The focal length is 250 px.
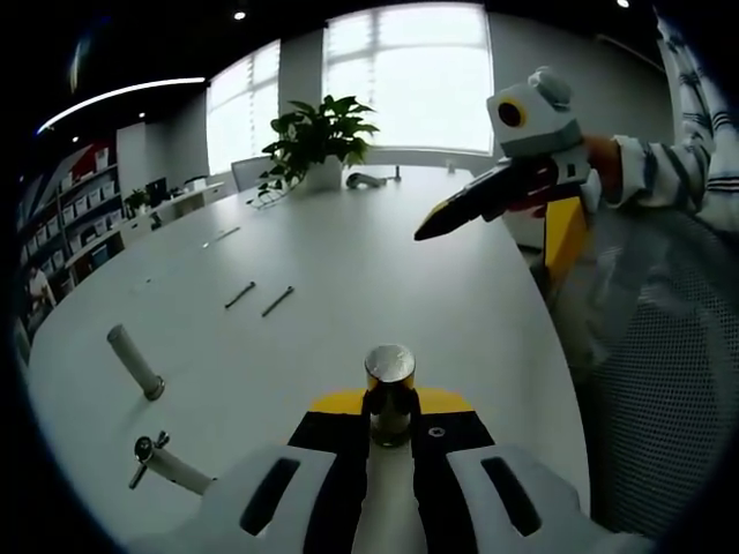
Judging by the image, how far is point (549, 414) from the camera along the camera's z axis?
0.119 meters

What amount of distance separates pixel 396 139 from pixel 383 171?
3.843ft

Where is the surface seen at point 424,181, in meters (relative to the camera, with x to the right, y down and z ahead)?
(0.162, -0.427, 0.962)

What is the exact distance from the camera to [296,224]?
18.38 inches

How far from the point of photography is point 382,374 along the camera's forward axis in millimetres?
88

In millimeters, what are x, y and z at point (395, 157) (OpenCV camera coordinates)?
(95, -1252, 2211)

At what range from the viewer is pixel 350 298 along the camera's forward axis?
24.2 cm

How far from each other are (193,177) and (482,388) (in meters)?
5.030

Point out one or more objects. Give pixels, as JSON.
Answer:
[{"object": "inserted cotter pin", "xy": [162, 439]}]

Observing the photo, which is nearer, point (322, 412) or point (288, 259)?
point (322, 412)

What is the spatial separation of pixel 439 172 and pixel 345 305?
1.357 meters

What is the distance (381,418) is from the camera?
0.102m

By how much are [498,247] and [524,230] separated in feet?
7.251

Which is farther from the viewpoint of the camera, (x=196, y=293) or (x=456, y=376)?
(x=196, y=293)

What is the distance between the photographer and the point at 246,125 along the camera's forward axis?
8.084 feet

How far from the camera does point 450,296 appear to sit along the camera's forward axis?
0.797ft

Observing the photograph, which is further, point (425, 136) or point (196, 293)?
point (425, 136)

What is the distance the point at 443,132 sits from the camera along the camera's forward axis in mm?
1987
